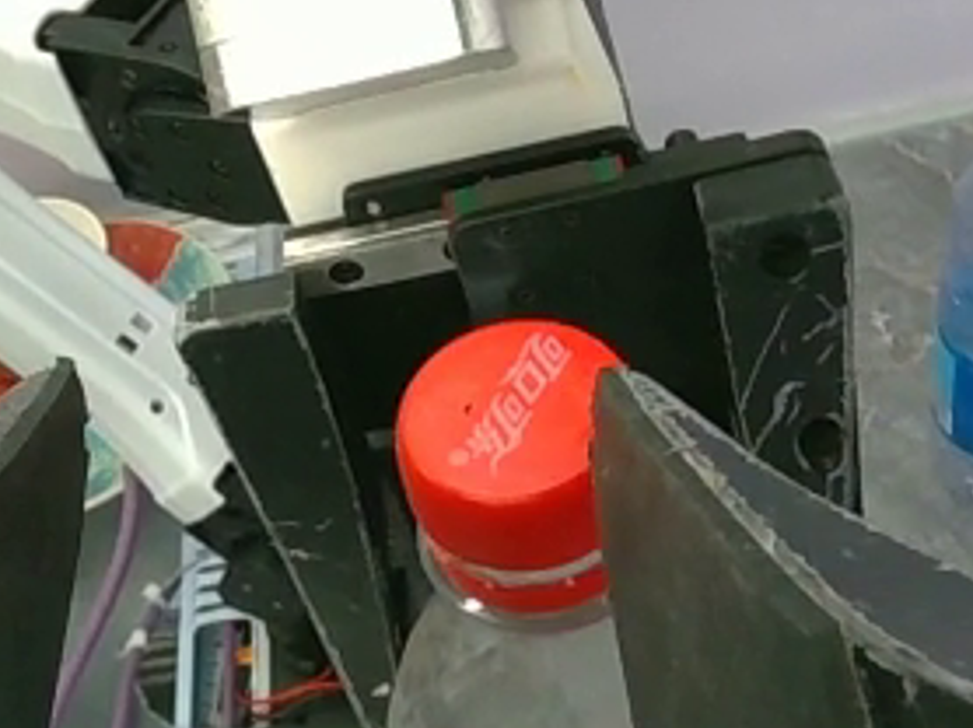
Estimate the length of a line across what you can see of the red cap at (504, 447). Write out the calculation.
Physical size ≈ 3.4 cm
Edge pixels: (492, 605), (514, 319)
Apparent size = √((514 − 492)² + (605 − 319)²) = 287 px
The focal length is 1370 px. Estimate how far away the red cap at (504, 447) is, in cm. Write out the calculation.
Distance = focal length × physical size / apparent size = 1370 × 3.4 / 287 = 16.2 cm
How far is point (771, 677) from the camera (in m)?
0.09
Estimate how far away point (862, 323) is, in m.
0.69
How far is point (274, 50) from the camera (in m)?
0.18
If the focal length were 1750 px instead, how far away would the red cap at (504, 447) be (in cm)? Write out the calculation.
Distance = focal length × physical size / apparent size = 1750 × 3.4 / 287 = 20.7 cm
